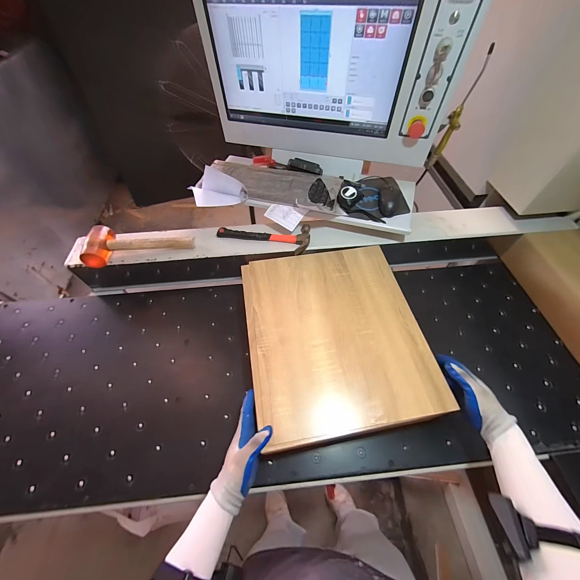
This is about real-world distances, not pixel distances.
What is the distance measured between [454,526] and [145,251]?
1.717 metres

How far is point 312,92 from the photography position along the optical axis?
67.8 cm

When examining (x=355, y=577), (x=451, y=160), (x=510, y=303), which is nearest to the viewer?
(x=355, y=577)

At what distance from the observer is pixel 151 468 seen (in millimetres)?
543

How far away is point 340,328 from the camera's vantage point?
59.4cm

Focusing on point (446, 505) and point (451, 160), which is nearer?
point (451, 160)

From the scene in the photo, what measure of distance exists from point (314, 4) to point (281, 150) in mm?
341

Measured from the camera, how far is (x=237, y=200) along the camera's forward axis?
0.756 meters

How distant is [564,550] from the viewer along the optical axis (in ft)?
1.048

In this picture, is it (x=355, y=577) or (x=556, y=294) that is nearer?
(x=355, y=577)

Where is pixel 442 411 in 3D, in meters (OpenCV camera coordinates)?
(0.301, 0.239, 0.498)

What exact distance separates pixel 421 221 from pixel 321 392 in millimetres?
571

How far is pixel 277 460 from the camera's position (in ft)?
1.793

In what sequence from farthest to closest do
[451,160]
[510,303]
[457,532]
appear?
[457,532]
[451,160]
[510,303]

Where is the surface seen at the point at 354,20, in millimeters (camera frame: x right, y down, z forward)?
(139, -581, 545)

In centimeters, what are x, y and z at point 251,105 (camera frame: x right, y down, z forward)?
(-11.3, -54.7, 75.1)

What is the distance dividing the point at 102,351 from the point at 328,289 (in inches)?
24.91

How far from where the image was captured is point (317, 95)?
681 millimetres

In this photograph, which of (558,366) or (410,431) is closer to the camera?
(410,431)

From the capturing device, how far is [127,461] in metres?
0.546

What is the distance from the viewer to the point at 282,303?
63.4 cm

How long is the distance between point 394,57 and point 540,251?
0.649 metres

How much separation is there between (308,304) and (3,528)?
80.04 inches
